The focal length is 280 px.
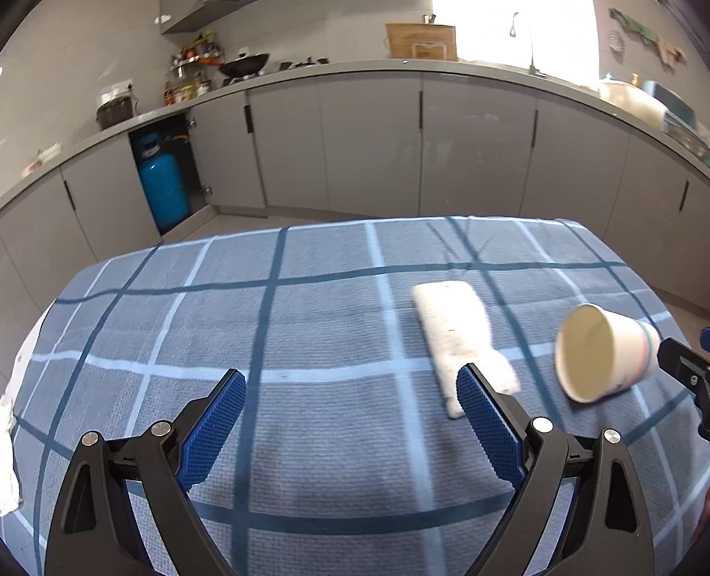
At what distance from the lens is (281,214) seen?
1454 mm

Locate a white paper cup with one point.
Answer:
(605,354)

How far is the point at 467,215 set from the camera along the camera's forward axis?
108.4 cm

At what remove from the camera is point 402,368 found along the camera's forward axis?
187mm

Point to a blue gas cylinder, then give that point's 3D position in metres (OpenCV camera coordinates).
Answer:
(164, 188), at (-1.086, -0.574, 1.284)

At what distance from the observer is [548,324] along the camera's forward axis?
0.681ft

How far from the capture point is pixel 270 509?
0.385 feet

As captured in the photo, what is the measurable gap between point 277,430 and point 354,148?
1.14 metres

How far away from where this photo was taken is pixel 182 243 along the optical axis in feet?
1.14

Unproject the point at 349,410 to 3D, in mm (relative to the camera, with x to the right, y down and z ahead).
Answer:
(-3, 77, 167)

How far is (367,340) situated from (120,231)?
142.0 centimetres

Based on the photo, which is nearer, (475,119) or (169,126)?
(475,119)

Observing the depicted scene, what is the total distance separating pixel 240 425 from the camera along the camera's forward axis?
160 mm

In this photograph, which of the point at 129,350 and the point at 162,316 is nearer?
the point at 129,350

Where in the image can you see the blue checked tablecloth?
(306,321)

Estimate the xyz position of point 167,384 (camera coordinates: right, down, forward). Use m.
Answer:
(-0.148, 0.076, 0.180)

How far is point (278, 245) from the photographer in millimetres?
319

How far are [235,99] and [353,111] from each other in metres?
0.61

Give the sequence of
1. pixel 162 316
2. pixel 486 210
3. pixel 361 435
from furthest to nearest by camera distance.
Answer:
pixel 486 210 > pixel 162 316 > pixel 361 435

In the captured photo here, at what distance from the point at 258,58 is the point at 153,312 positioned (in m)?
1.62
